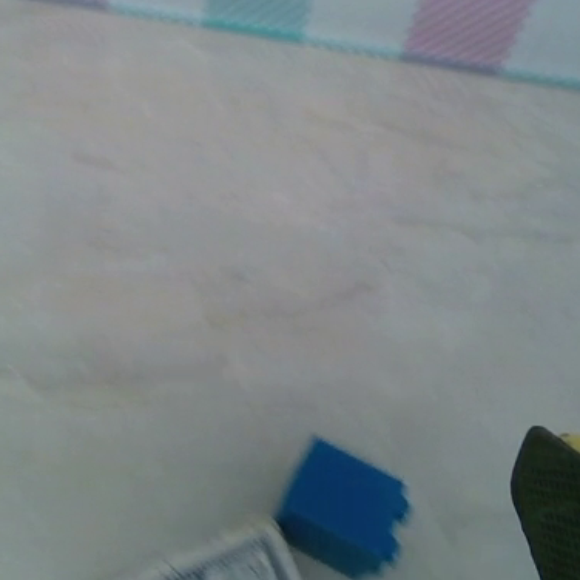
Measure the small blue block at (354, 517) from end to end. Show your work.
Real size ≈ 4.1 cm
Edges: (289, 484), (396, 539)
Apparent size = √((396 - 289)² + (539 - 484)²) = 120 px
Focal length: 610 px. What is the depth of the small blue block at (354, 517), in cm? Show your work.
Depth = focal length · real size / apparent size = 610 · 4.1 / 120 = 20.8 cm
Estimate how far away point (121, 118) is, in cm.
40.9
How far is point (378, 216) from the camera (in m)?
0.369
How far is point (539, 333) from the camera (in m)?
0.321
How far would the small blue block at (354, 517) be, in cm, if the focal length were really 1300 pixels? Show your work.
Depth = focal length · real size / apparent size = 1300 · 4.1 / 120 = 44.4 cm
